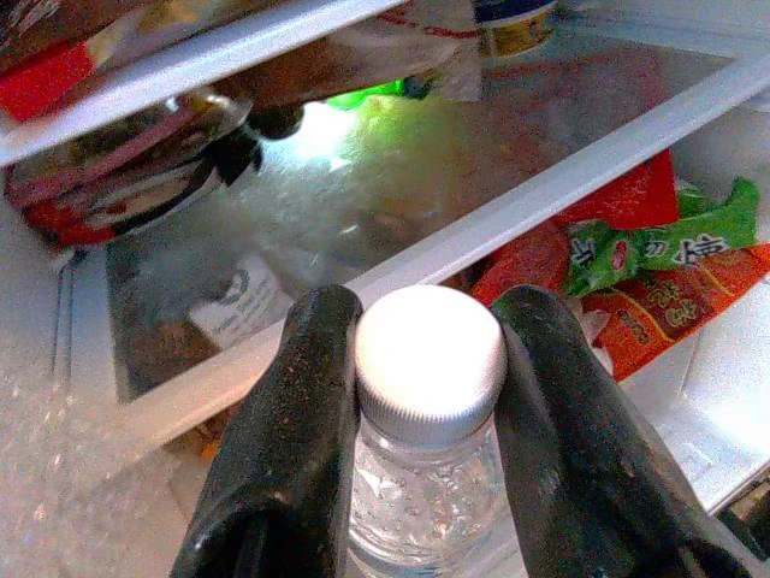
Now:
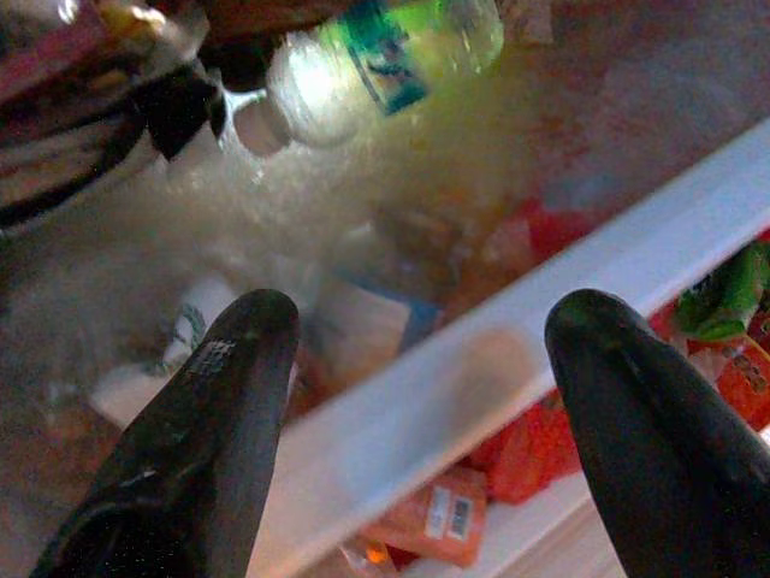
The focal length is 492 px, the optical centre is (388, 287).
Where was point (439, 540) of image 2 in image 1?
hidden
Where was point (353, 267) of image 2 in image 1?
[344, 252]
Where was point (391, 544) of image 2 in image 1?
hidden
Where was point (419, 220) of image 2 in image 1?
[386, 221]
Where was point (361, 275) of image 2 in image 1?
[349, 256]
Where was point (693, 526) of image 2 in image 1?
on the gripper
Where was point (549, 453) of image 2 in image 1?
hidden
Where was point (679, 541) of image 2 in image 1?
on the gripper
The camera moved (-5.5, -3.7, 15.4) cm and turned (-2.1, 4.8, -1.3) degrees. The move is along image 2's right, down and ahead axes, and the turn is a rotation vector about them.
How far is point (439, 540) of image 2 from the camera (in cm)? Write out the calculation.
In image 1: hidden, so can't triangulate
Depth by eye ≈ 27.5 cm
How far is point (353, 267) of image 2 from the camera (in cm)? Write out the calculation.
In image 1: (344, 252)
Lens distortion: small
With the camera's turn undone = (344, 252) rotated by (2.1, -4.8, 1.3) degrees = (303, 232)
Disparity in x = 303 − 353 = -50 px
Pixels from centre = 303 − 388 = -85 px
Depth = (focal length × move right − pixels from centre × move ahead) ÷ disparity = (492 × (-5.5) − (-85) × 15.4) ÷ (-50) = (-2706 − (-1309)) ÷ (-50) = -1397 ÷ (-50) = 27.9 cm
